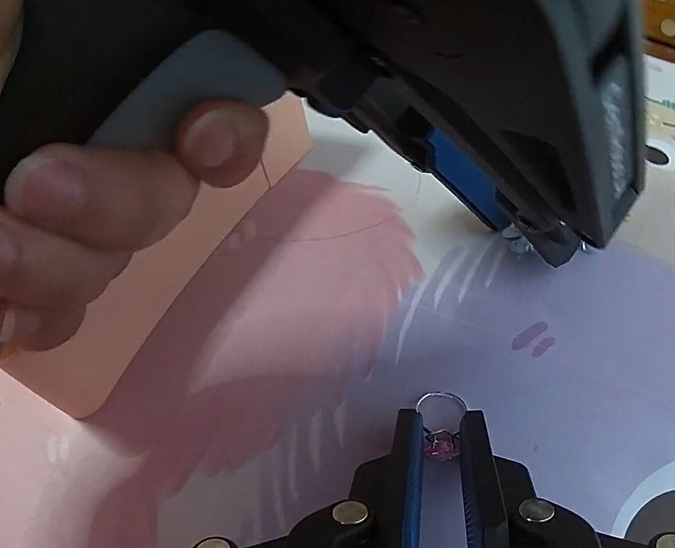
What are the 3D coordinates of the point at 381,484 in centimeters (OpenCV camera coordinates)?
(0.8, 4.3, 8.4)

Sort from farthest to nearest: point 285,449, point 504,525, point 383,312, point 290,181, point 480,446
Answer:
point 290,181
point 383,312
point 285,449
point 480,446
point 504,525

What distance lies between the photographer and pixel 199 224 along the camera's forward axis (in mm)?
174

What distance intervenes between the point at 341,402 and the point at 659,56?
2.642 ft

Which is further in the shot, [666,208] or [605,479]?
[666,208]

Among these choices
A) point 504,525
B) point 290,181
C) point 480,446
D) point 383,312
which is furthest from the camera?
point 290,181

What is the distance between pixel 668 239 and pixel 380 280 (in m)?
0.114

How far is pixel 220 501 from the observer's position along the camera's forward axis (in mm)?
113

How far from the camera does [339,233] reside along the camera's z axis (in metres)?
0.169

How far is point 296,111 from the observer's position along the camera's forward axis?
201mm

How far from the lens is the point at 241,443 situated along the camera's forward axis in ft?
0.403

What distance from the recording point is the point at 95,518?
4.52 inches

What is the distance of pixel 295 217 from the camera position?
180 mm

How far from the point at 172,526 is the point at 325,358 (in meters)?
0.071

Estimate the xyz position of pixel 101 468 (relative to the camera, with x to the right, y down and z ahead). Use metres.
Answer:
(-0.084, 0.061, 0.126)

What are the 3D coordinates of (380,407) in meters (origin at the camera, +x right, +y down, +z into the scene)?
(0.011, 0.038, 0.121)

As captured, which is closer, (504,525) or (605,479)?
(504,525)

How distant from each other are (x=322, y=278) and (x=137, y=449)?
0.287 ft

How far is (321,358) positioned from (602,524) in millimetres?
94

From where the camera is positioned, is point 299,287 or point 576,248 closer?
point 576,248

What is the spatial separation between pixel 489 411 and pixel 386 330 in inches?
1.60

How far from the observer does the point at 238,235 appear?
18.1 centimetres

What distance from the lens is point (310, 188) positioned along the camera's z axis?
19.1 centimetres
